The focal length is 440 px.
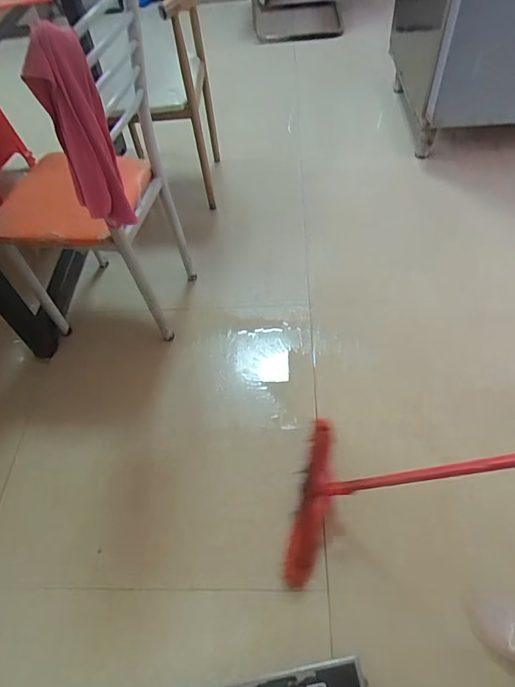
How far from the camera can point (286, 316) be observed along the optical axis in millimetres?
1413

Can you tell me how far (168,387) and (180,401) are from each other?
6.4 cm

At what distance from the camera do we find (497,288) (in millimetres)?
1532

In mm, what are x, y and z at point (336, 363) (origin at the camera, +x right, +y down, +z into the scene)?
(236, 59, 1328)

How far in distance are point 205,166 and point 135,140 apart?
37.4 cm

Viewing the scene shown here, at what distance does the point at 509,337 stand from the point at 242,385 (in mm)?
869

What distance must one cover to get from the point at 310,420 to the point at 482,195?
1.267m

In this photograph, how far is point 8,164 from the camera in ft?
6.796

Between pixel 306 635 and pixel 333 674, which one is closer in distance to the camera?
pixel 333 674

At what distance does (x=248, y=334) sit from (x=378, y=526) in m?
0.654

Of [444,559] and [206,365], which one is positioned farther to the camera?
[206,365]

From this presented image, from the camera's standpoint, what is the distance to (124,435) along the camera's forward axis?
1183 millimetres

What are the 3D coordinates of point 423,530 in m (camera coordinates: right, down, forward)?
(0.367, 0.414, 0.983)

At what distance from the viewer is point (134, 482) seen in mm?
1098

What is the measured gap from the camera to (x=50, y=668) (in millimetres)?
903

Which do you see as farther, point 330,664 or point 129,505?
point 129,505

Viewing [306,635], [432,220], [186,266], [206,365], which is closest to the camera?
[306,635]

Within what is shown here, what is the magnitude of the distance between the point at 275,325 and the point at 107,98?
75.5cm

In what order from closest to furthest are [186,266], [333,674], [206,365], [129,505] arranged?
[333,674]
[129,505]
[206,365]
[186,266]

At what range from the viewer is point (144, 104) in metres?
1.149

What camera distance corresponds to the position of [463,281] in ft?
5.115

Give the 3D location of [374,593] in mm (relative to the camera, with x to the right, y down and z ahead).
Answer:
(247, 528, 939)

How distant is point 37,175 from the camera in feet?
4.073
